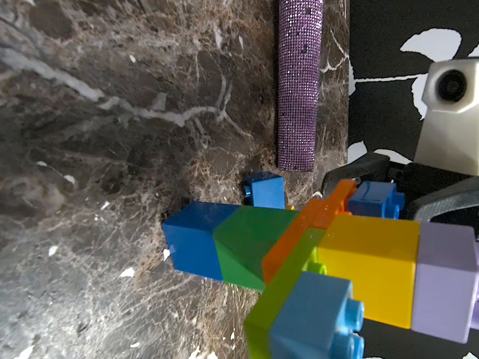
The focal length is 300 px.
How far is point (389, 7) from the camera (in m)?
0.542
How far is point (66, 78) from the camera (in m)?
0.126
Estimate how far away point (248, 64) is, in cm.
24.6
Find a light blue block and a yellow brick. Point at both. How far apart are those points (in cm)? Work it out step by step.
Light blue block: at (316, 346), depth ≈ 8.9 cm
Yellow brick: at (367, 247), depth ≈ 12.7 cm
Difference across the image ≈ 3.8 cm
Depth difference = 12.7 - 8.9 = 3.8 cm
Total distance = √(difference across the image² + depth difference²) = √(3.8² + 3.8²) = 5.4 cm
